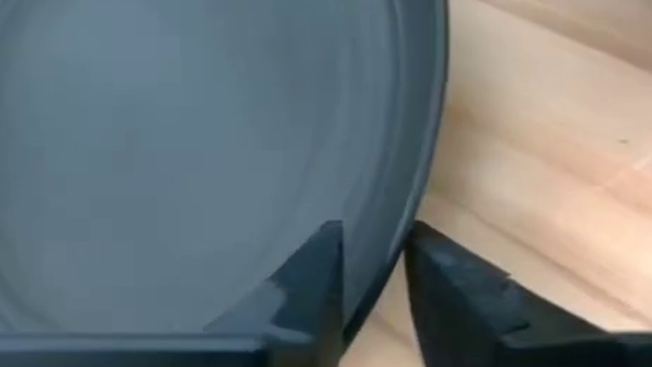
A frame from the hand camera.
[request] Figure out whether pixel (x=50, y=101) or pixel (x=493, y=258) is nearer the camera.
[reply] pixel (x=493, y=258)
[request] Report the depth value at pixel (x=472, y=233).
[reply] 12.5 cm
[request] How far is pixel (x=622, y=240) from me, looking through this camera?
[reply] 11.1 cm
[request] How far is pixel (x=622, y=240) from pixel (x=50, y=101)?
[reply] 18.2 cm
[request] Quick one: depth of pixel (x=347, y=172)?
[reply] 12.3 cm
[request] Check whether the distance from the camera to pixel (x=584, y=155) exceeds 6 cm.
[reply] yes
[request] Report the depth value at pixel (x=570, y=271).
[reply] 11.5 cm
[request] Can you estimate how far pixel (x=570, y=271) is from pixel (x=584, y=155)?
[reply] 3.0 cm
